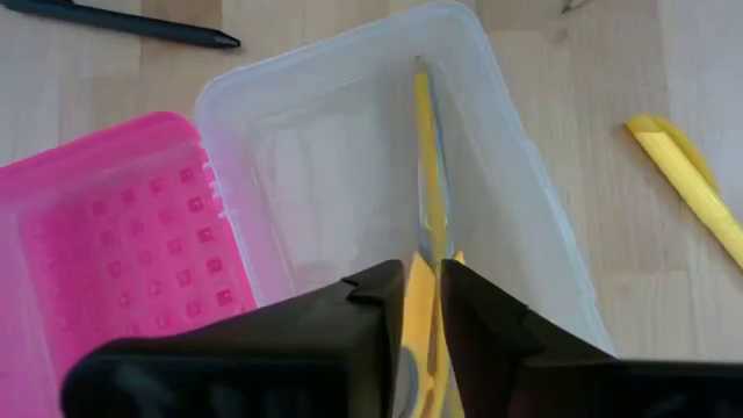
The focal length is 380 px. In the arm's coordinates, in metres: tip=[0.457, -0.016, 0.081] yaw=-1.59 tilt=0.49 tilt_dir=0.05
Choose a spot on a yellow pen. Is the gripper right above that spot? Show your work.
Yellow pen: pixel (675, 155)
Where the gripper would land: (401, 273)
Gap right in the picture ≈ 0.134 m
Gap up in the picture ≈ 0.057 m
Picture right, in the arm's axes = (cos(yaw), sin(yaw)) = (cos(-1.59), sin(-1.59)) = (-0.019, -1.000)
Picture up, in the arm's axes = (-sin(yaw), cos(yaw)) = (1.000, -0.019)
Move = gap right * picture right + gap up * picture up = 0.134 * (-0.019, -1.000) + 0.057 * (1.000, -0.019) = (0.054, -0.135) m
Target = tip + move = (0.457, -0.016) + (0.054, -0.135) = (0.511, -0.151) m
Distance to move = sqrt(0.054^2 + (-0.135)^2) = 0.145 m
Lined up (within 0.02 m)? 0.145 >= 0.02, so no
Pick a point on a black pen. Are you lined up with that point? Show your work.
Black pen: pixel (151, 30)
Where the gripper would land: (401, 273)
Gap right in the picture ≈ -0.138 m
Gap up in the picture ≈ 0.133 m
Picture right, in the arm's axes = (cos(yaw), sin(yaw)) = (cos(-1.59), sin(-1.59)) = (-0.019, -1.000)
Picture up, in the arm's axes = (-sin(yaw), cos(yaw)) = (1.000, -0.019)
Move = gap right * picture right + gap up * picture up = -0.138 * (-0.019, -1.000) + 0.133 * (1.000, -0.019) = (0.136, 0.135) m
Target = tip + move = (0.457, -0.016) + (0.136, 0.135) = (0.593, 0.119) m
Distance to move = sqrt(0.136^2 + 0.135^2) = 0.192 m
Lined up (within 0.02 m)? 0.192 >= 0.02, so no
